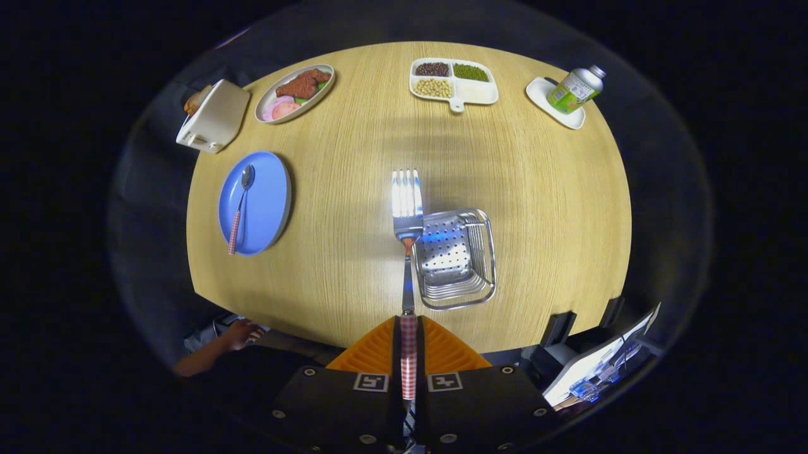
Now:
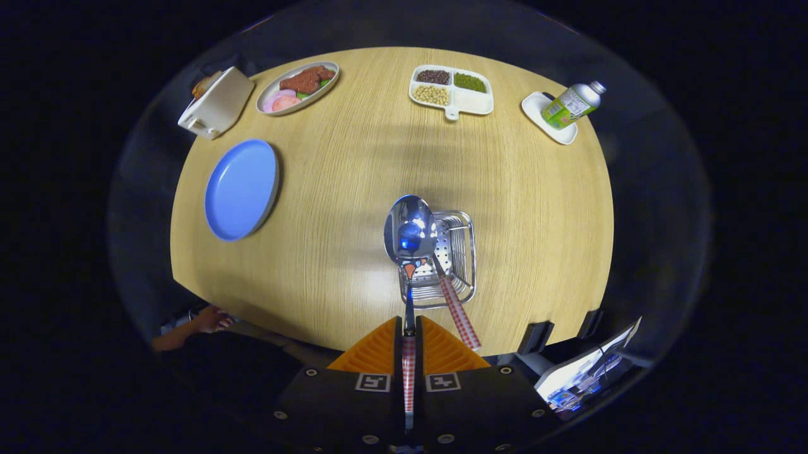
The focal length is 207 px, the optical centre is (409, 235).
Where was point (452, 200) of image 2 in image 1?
[466, 194]
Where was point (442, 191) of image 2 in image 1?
[456, 185]
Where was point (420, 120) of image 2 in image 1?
[425, 114]
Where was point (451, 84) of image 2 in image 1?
[451, 76]
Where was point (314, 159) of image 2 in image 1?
[321, 164]
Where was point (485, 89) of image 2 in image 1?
[486, 78]
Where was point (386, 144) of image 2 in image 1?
[392, 142]
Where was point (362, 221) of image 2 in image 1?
[377, 222]
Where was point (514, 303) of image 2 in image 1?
[536, 296]
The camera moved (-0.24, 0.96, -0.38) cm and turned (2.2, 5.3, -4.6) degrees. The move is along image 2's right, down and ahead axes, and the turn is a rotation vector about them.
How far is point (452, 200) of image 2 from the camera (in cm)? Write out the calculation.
In image 1: (466, 194)
Lens distortion: small
Corrected for the turn = (466, 194) rotated by (-2.2, -5.3, 4.6) degrees = (448, 207)
Shift in y = 207 − 200 = 7 px, too small to triangulate
Estimated depth ≈ 28.7 cm
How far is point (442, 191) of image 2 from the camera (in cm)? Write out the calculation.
In image 1: (456, 185)
Lens distortion: too large to triangulate
Estimated depth ≈ 28.7 cm
